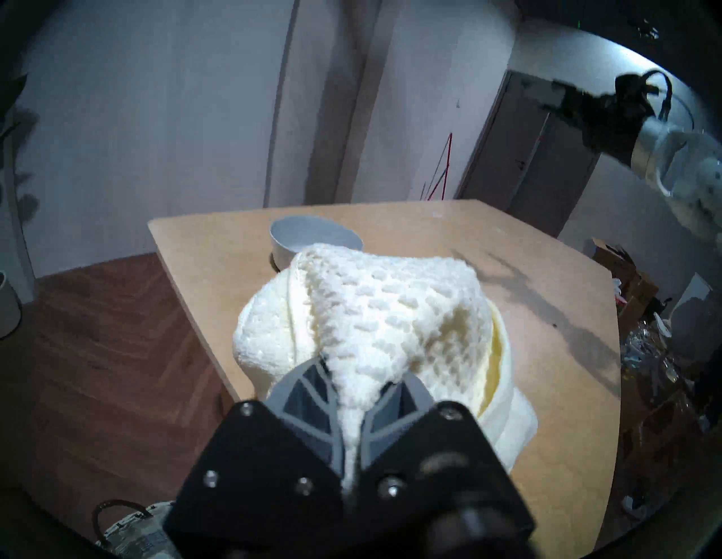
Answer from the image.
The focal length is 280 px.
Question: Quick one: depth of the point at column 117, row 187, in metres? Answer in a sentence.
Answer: Looking through the camera, the point at column 117, row 187 is about 1.189 metres away.

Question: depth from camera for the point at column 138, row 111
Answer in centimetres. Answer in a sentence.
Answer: The point at column 138, row 111 lies at roughly 107.7 centimetres from the camera.

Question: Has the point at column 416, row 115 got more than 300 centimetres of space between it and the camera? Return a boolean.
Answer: False

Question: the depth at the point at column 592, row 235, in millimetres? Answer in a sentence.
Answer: Measured from the camera, the point at column 592, row 235 is 3156 millimetres away.

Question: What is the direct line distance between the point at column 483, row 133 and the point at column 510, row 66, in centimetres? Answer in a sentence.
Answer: The point at column 483, row 133 and the point at column 510, row 66 are 105.9 centimetres apart.

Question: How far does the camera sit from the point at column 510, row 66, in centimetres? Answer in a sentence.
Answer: Measured from the camera, the point at column 510, row 66 is 326.2 centimetres away.

